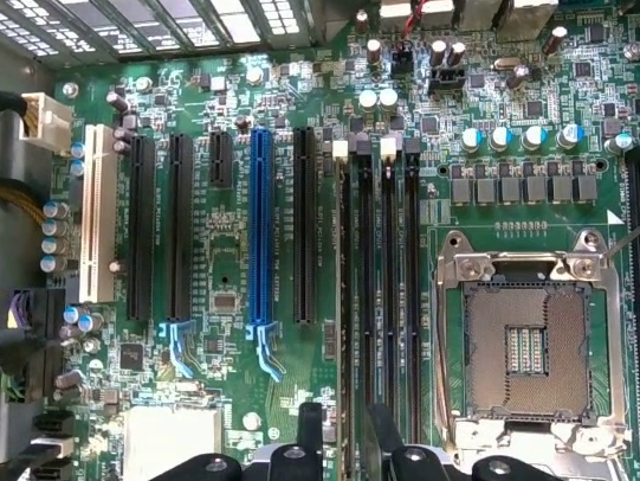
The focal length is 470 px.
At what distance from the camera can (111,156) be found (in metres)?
0.23

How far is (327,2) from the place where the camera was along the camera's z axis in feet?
0.71

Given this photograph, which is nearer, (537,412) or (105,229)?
(537,412)

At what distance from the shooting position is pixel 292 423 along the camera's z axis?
0.21 meters

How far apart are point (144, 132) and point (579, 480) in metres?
0.25

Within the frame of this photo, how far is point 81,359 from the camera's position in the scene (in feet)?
0.75

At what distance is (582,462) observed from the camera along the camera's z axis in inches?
7.50

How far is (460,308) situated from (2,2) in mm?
232

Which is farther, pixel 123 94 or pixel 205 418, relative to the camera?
pixel 123 94

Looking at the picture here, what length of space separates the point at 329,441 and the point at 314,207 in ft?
0.35

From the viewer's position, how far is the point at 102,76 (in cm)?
24.0

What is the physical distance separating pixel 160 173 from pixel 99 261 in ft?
0.17

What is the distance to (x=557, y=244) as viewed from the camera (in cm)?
20.5

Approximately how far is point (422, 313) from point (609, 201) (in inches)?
3.68

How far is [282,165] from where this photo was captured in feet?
0.73

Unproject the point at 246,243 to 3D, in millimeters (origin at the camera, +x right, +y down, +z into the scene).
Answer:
(-35, 1, 224)

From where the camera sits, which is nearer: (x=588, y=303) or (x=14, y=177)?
(x=588, y=303)

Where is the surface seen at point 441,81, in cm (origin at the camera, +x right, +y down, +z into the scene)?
(5.4, -7.1, 20.9)

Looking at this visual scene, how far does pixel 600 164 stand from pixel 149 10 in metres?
0.20

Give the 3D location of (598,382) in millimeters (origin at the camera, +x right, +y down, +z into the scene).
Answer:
(117, 60, 198)

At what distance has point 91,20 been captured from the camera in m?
0.20
